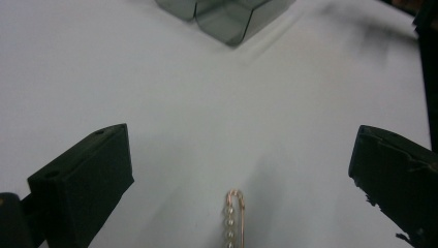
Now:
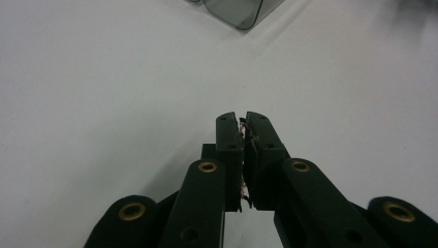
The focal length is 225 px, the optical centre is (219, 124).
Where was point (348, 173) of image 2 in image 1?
[332, 170]
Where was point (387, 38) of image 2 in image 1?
[359, 58]
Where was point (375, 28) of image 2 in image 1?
[348, 49]
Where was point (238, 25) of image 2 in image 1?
[227, 41]
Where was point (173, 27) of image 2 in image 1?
[167, 41]
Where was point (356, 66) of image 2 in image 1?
[334, 80]
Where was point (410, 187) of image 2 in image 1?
hidden
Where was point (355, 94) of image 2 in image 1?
[334, 103]
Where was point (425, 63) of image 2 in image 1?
[391, 80]
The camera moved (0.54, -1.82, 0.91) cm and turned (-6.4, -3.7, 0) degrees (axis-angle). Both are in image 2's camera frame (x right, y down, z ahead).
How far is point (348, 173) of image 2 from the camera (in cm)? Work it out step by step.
Match in image 1: (332, 170)
Lens distortion: small
Without the rotation = (332, 170) rotated by (6.4, 3.7, 0) degrees = (349, 145)
Parallax in y = 145 - 173 = -28 px
Pixels from centre = 145 - 124 = 21 px
Depth = (focal length * move down - pixels from centre * move ahead) / parallax = (225 * (-1.82) - 21 * 0.91) / (-28) = (-409.5 - 19.11) / (-28) = -428.61 / (-28) = 15.3 cm
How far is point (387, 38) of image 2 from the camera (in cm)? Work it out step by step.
Match in image 1: (359, 58)
Lens distortion: small
Without the rotation = (359, 58) rotated by (6.4, 3.7, 0) degrees = (387, 26)
Parallax in y = 26 - 38 = -12 px
Pixels from centre = 26 - 124 = -98 px
Depth = (focal length * move down - pixels from centre * move ahead) / parallax = (225 * (-1.82) - (-98) * 0.91) / (-12) = (-409.5 - (-89.18)) / (-12) = -320.32 / (-12) = 26.7 cm
